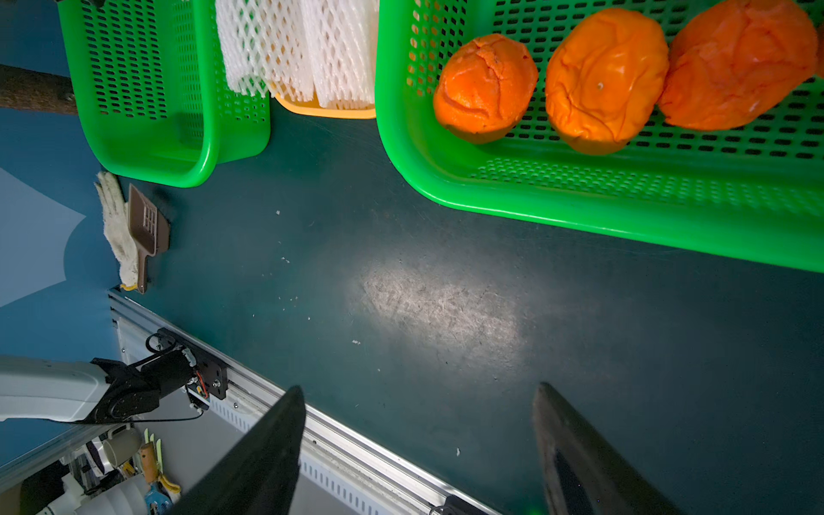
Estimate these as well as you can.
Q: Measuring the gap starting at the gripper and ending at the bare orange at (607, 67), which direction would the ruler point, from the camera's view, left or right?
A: right
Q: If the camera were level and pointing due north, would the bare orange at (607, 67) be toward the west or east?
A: east
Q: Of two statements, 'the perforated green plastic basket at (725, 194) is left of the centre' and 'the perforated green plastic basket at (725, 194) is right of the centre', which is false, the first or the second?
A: the first
